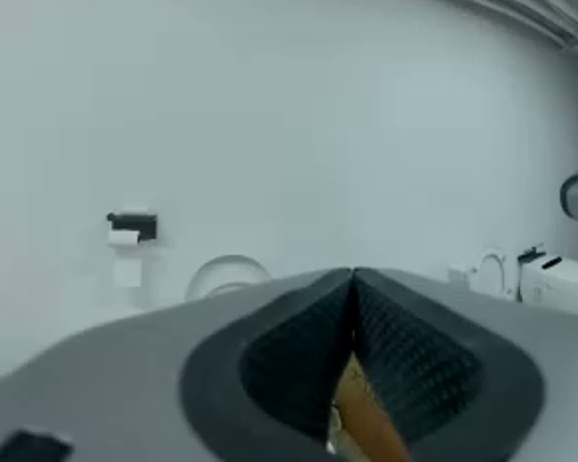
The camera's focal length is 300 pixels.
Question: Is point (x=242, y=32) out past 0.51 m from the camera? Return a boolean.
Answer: True

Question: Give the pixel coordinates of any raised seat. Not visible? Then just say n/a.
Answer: (x=230, y=275)

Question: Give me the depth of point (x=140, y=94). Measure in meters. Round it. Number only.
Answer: 1.08

